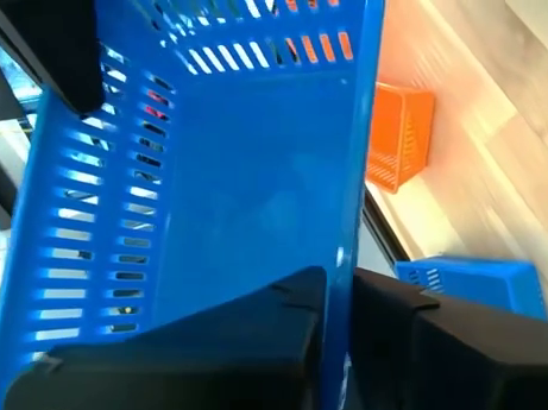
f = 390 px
vertical end effector jog to the orange basket at (410, 102) in wrist frame:
up 1.3 inches
the blue basket at (191, 194) offset from gripper (L/R):
left 2.7 inches
the orange basket at (410, 102) offset left or right of the jaws:
right 4.0 inches
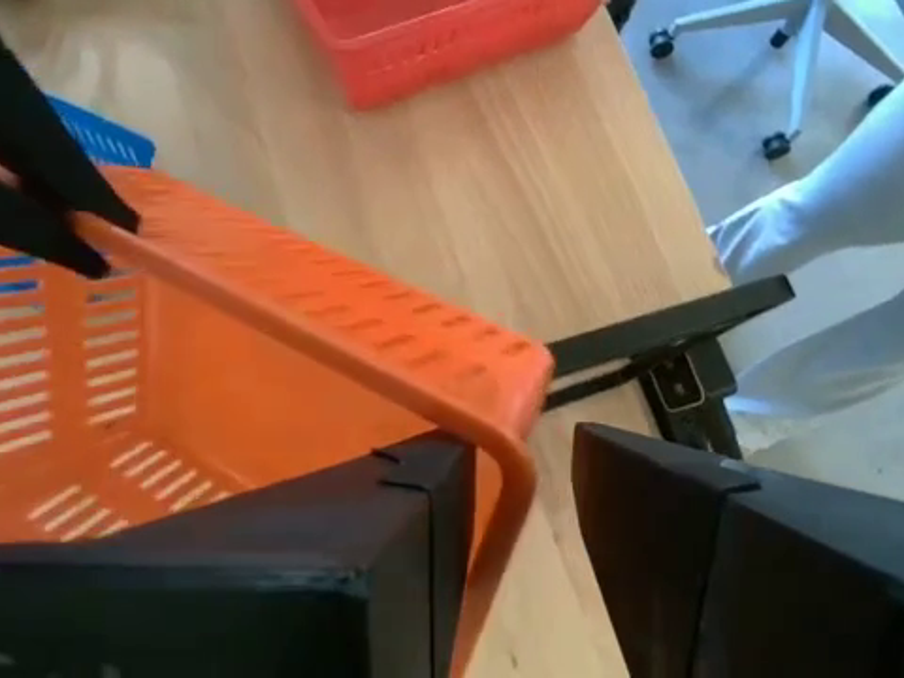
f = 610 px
vertical end effector jog to the blue basket at (113, 144) in wrist frame:
up 1.8 inches
the blue basket at (113, 144) offset from gripper (L/R):
left 9.2 inches
the orange basket at (151, 388) offset left or right of the jaws:
left 4.9 inches
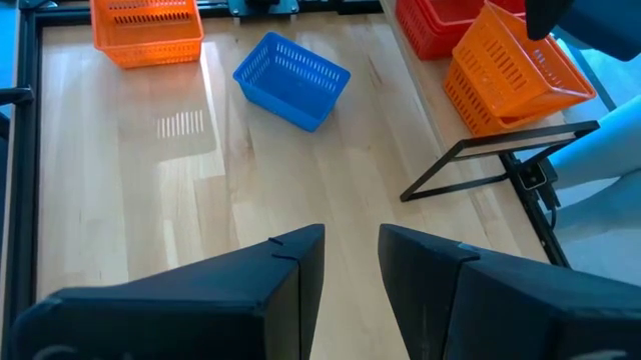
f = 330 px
vertical end effector jog to the orange basket at (528, 81) in wrist frame:
up 1.7 inches
the orange basket at (528, 81) offset from gripper (L/R):
right 7.7 inches
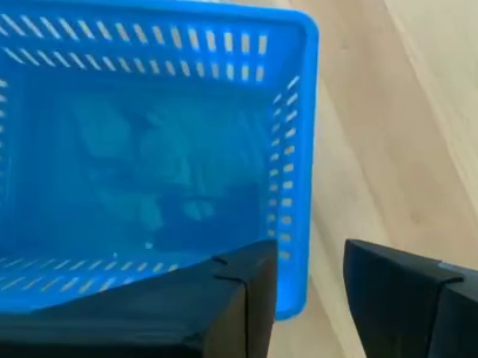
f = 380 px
vertical end effector jog to the blue basket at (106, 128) in wrist frame:
up 0.8 inches
the blue basket offset from gripper (L/R):
left 3.8 inches
